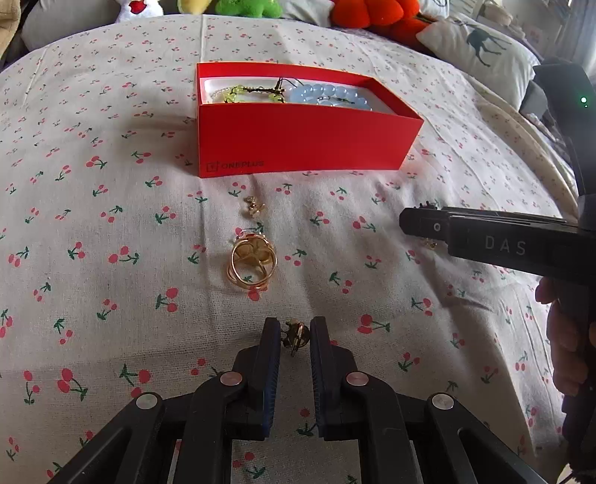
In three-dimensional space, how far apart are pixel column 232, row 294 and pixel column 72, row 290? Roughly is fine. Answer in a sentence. I'd say 4 in.
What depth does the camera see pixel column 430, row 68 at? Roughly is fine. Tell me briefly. 18 in.
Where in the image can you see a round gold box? This image doesn't seem to have a round gold box in it.
